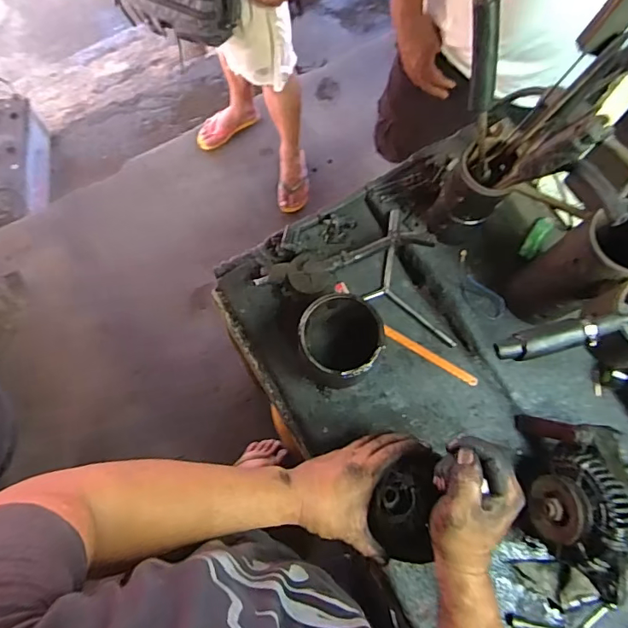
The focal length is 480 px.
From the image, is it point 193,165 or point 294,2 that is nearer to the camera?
point 193,165

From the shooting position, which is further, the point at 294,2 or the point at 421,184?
the point at 294,2

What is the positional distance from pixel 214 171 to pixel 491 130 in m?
1.21

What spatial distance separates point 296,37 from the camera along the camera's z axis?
226.8 cm

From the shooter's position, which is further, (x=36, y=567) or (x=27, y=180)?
(x=27, y=180)

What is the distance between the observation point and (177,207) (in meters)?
1.73

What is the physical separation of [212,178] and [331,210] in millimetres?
1117

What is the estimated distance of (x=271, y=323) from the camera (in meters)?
0.75

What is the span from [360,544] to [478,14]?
1.920ft

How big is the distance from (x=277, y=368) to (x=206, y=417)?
89.9 cm

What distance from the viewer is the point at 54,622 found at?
0.692ft

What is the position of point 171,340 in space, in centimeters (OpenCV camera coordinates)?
(-46.8, 8.9, 159.2)

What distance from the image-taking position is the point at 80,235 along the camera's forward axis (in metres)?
1.69

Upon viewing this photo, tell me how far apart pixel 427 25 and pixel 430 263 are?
483 millimetres

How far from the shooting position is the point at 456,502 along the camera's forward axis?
0.43 meters

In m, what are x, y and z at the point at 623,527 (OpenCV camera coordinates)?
(0.341, 0.236, 0.533)

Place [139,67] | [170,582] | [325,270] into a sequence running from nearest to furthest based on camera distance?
[170,582] → [325,270] → [139,67]

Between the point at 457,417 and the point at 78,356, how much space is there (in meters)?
1.28

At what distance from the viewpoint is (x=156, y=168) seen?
70.38 inches

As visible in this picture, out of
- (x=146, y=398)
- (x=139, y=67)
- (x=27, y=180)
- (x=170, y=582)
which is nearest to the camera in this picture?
(x=170, y=582)

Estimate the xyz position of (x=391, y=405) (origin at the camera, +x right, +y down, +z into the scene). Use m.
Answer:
(0.114, 0.135, 0.713)

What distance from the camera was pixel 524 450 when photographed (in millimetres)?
687

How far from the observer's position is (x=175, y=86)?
212.2 cm
